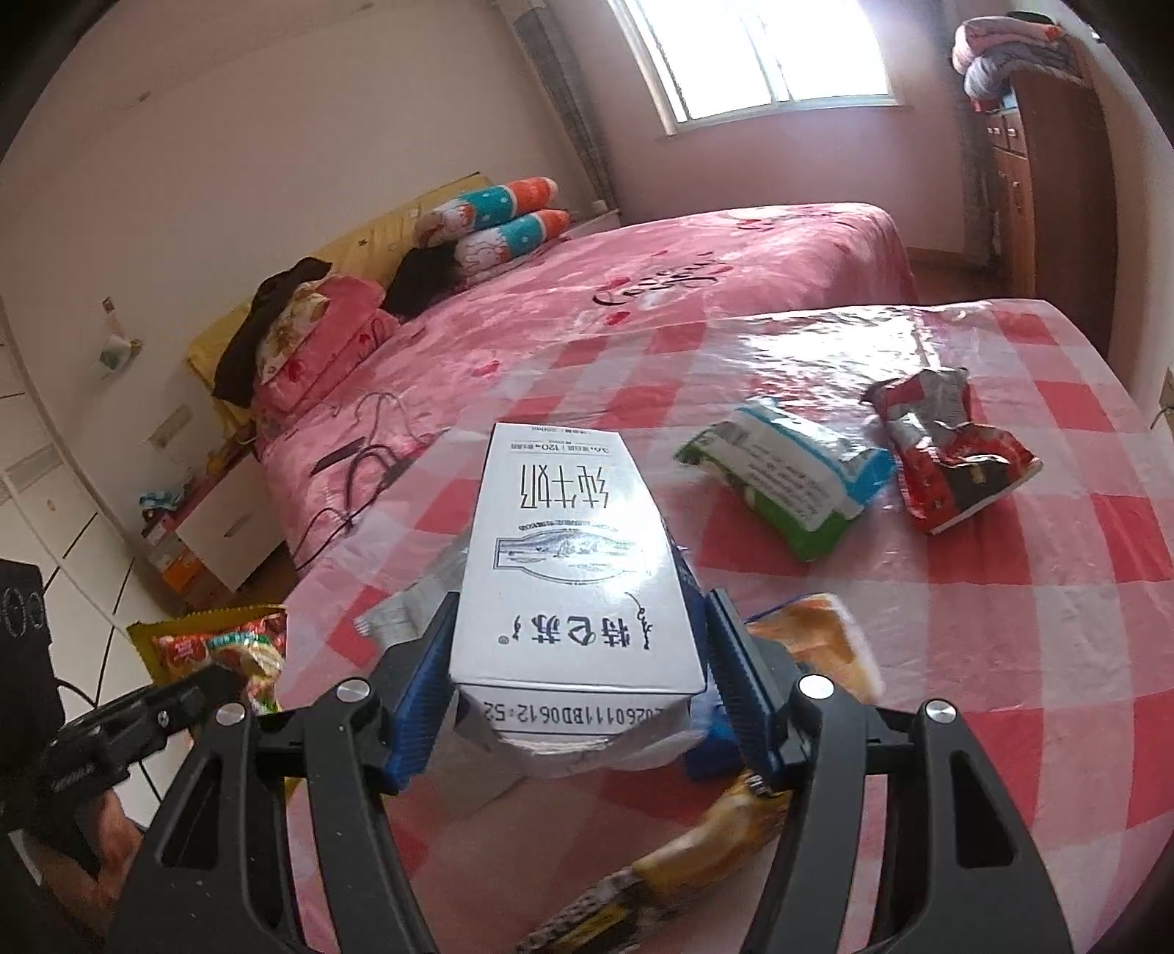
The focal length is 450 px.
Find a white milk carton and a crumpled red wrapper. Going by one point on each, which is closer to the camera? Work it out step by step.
White milk carton: at (573, 573), depth ≈ 10.5 cm
Crumpled red wrapper: at (947, 456), depth ≈ 16.8 cm
Depths: 10.5 < 16.8
Answer: white milk carton
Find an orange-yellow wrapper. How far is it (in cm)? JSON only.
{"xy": [815, 639], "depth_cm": 14.5}
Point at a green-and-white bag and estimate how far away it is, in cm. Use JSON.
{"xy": [793, 478], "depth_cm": 19.5}
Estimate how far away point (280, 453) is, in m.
1.143
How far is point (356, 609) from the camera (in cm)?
27.6
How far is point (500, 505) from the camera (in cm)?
12.7
